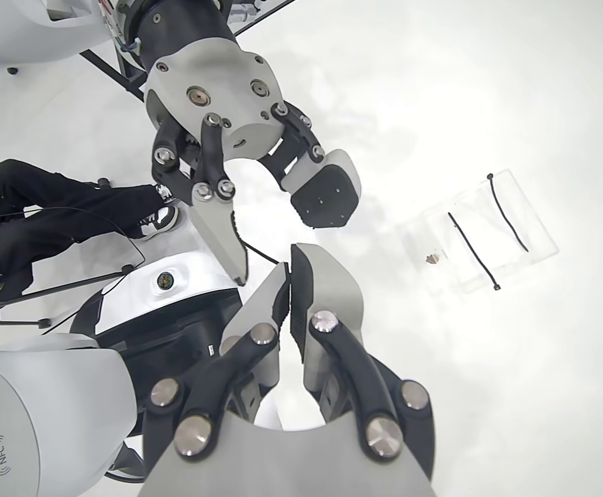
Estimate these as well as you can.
How far is the small brown scrap near (432, 259) from me, looking through this camera?
[A] 23.7 inches [B] 5.7 inches [C] 11.7 inches
=> C
Can you see whether the spot at pixel (486, 224) or the spot at pixel (139, 190) is farther from the camera?
[A] the spot at pixel (486, 224) [B] the spot at pixel (139, 190)
=> B
Please report the distance between the lens and the spot at pixel (499, 193).
[A] 19.7 inches [B] 3.5 inches [C] 11.1 inches [D] 6.3 inches
=> C
How far away does the spot at pixel (488, 142) sit from the point where this was shot?
[A] 19.4 inches [B] 33.0 inches [C] 11.3 inches
=> C
How far is the spot at pixel (15, 120) from me, looking through this camera?
[A] 172.5 inches [B] 96.2 inches [C] 53.6 inches [D] 309.4 inches
=> C
How distant is the spot at pixel (488, 142) from the small brown scrap near (432, 259)?
[A] 5.9 inches [B] 3.3 inches
=> A
what depth is the spot at pixel (329, 116) at
[A] 13.3 inches [B] 4.5 inches [C] 7.8 inches
=> A
